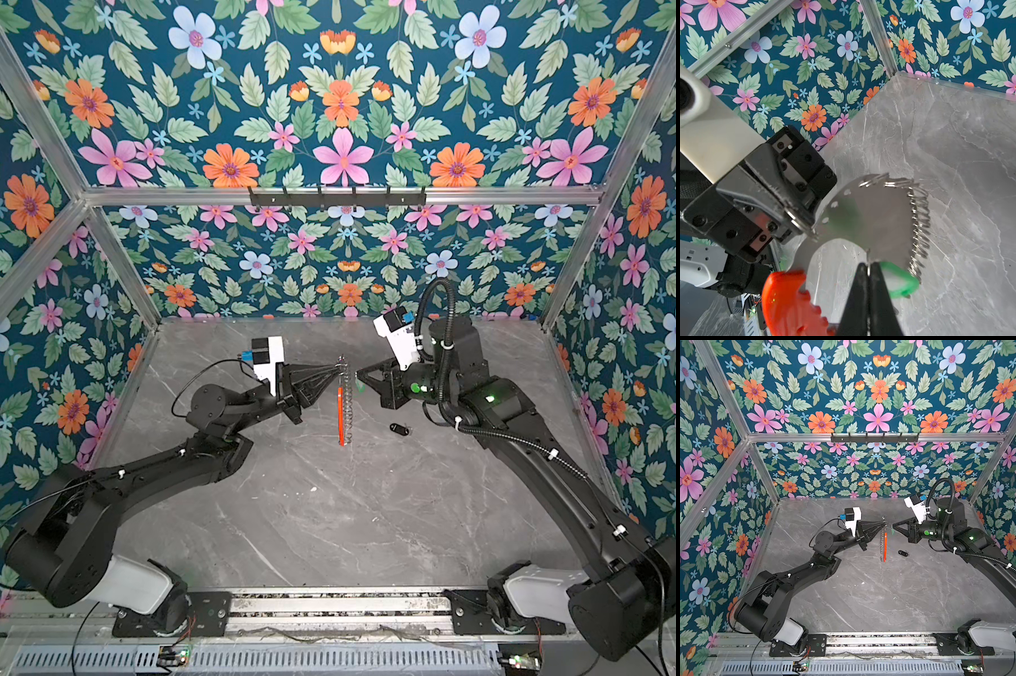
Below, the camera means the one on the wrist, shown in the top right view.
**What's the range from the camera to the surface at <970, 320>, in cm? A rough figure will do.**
29 cm

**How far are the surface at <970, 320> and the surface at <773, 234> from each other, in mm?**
334 mm

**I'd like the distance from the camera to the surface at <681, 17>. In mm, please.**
493 mm

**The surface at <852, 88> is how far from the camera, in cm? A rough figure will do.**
78 cm

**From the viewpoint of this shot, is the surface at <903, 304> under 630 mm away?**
yes

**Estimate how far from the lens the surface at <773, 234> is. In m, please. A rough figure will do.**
0.16 m

